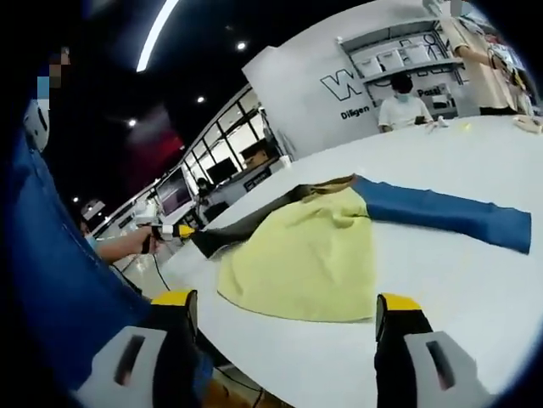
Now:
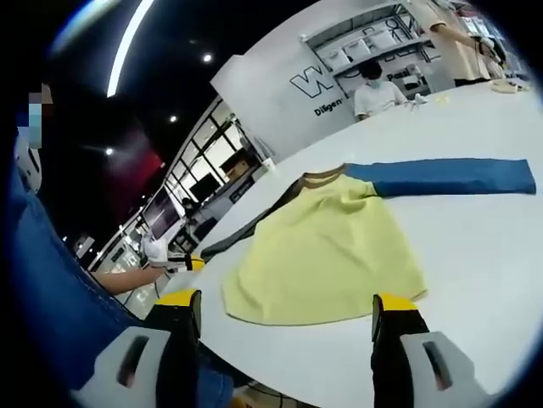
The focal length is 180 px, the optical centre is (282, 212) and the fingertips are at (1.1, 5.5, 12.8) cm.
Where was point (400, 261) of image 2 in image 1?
[360, 284]
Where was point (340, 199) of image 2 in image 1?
[333, 213]
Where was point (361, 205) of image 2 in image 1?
[349, 223]
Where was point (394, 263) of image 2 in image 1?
[355, 285]
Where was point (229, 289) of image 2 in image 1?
[222, 270]
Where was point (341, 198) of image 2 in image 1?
[333, 213]
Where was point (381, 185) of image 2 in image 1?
[373, 208]
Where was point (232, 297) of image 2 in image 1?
[224, 277]
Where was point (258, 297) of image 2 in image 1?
[242, 283]
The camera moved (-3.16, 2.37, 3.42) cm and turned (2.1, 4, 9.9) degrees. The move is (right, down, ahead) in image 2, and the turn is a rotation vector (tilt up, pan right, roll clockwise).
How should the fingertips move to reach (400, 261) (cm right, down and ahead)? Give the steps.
Match in image 1: (360, 284)
Lens distortion: too large to triangulate
Estimated depth: about 16.6 cm
Right of the camera: about 13.4 cm
Down from the camera: about 5.6 cm
Offset = (right, down, depth) - fingertips = (13.4, 5.6, 16.6) - (1.1, 5.5, 12.8) = (12.3, 0.1, 3.8) cm
Would the fingertips close on that exact spot? no
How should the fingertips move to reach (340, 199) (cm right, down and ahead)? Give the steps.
Match in image 1: (333, 213)
Lens distortion: too large to triangulate
Estimated depth: about 32.0 cm
Right of the camera: about 10.8 cm
Down from the camera: about -2.5 cm
Offset = (right, down, depth) - fingertips = (10.8, -2.5, 32.0) - (1.1, 5.5, 12.8) = (9.7, -8.0, 19.2) cm
Would the fingertips close on that exact spot? no
